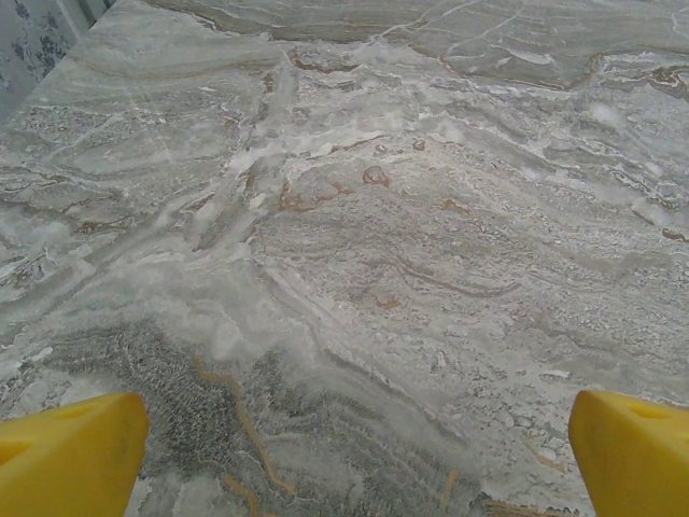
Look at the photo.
nearer item, the point at (x=53, y=209) vs the point at (x=236, y=477):
the point at (x=236, y=477)
nearer item, the point at (x=463, y=478) vs the point at (x=628, y=439):
the point at (x=628, y=439)
depth at the point at (x=635, y=225):
0.191 meters
the point at (x=455, y=276) z-depth:
0.179 meters
spatial distance the point at (x=463, y=478) to the point at (x=644, y=237):
0.135 meters
